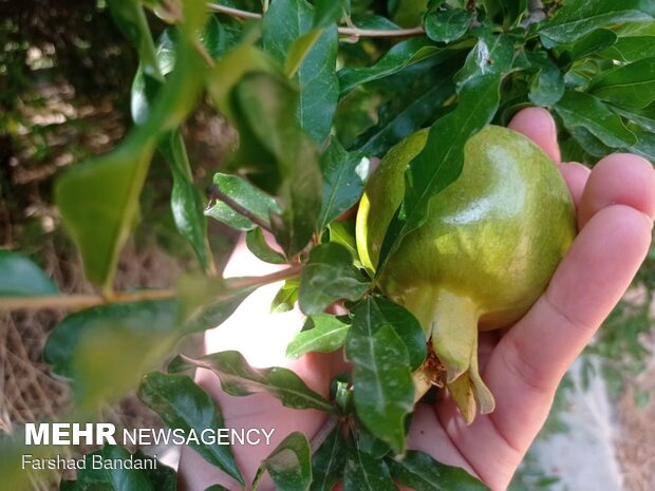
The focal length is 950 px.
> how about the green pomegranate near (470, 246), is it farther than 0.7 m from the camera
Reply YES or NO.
NO
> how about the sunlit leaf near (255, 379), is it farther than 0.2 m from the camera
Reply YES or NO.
YES
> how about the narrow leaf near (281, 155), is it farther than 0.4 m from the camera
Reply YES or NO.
NO
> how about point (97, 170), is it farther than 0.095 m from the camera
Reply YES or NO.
YES
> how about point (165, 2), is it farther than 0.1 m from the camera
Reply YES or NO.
YES
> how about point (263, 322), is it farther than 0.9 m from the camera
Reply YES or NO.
NO
